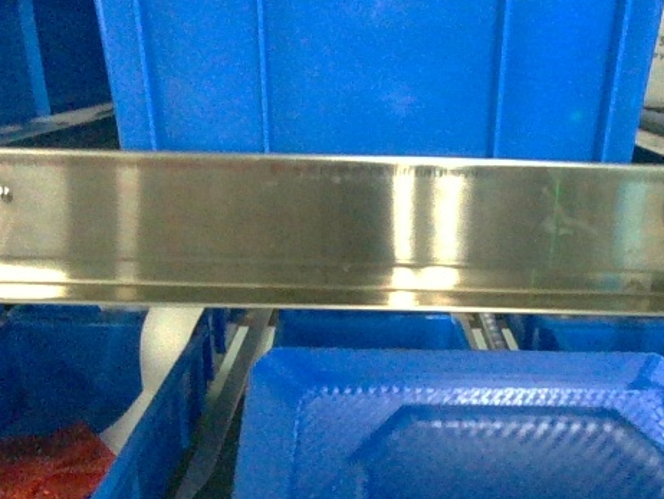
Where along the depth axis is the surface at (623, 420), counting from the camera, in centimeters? around 6.9 centimeters
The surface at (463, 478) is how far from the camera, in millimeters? around 66 millimeters
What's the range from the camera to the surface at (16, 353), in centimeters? around 101.4 centimeters
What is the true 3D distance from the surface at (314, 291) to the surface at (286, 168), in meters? around 0.077 meters
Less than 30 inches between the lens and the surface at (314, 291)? yes
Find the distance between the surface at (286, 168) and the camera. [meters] around 0.331 meters
